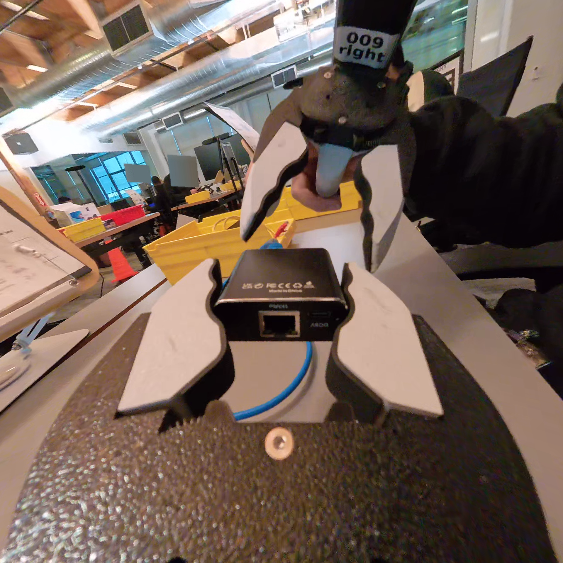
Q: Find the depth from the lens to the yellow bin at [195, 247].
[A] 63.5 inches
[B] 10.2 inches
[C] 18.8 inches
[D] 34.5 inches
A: C
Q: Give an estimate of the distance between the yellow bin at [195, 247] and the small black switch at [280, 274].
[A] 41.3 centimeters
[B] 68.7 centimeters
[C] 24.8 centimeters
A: A
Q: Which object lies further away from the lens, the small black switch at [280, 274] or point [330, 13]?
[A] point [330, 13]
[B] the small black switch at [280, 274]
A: A
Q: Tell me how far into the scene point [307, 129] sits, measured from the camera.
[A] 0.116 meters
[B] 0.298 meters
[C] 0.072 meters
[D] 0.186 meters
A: D
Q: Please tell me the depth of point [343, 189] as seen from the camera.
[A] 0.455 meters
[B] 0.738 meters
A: B
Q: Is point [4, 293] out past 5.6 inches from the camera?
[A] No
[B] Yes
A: B
